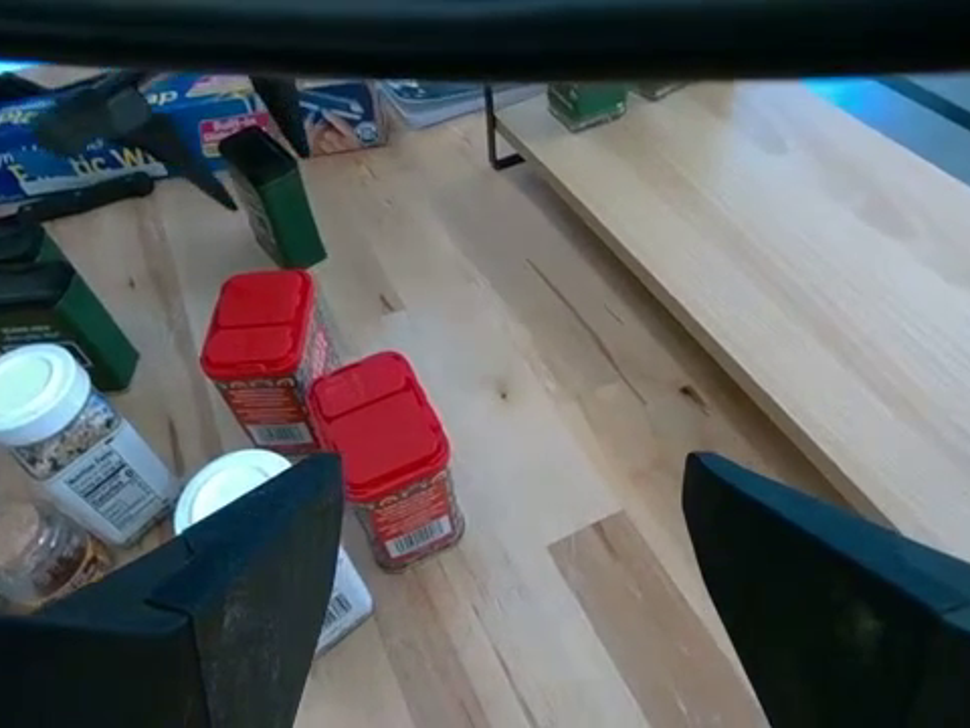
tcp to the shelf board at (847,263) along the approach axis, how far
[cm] 25.2 cm
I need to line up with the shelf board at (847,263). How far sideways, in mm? 199 mm right
